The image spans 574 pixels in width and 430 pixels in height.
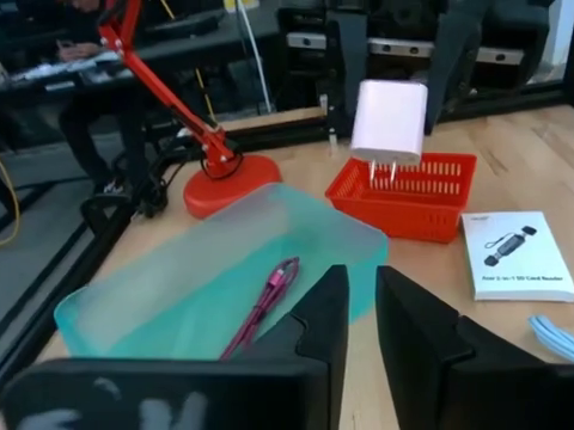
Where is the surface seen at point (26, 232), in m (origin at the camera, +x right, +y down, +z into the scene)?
(-1.484, 0.101, 2.373)

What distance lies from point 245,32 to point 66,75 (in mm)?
1349

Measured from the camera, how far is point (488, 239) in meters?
0.375

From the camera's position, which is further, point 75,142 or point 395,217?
point 75,142

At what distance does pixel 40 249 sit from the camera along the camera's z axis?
7.161 ft

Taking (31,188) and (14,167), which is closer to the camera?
(31,188)

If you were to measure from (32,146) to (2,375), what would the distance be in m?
3.607

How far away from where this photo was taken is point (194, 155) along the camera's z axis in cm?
72.5

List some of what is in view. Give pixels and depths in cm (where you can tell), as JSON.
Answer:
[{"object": "maroon cable", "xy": [266, 300]}, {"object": "prongs", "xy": [374, 172]}, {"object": "pale pink-white wall charger", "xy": [390, 120], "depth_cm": 22.2}]

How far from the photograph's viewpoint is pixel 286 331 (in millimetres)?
68

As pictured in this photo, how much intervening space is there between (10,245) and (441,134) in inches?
96.22

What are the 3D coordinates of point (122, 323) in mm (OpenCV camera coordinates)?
(-163, 109, 404)

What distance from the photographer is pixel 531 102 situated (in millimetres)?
626

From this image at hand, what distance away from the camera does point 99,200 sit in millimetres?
606

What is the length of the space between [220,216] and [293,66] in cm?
19.2

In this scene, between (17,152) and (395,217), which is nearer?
(395,217)

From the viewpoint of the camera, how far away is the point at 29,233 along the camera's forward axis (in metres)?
2.355

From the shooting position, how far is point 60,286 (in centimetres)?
46.2
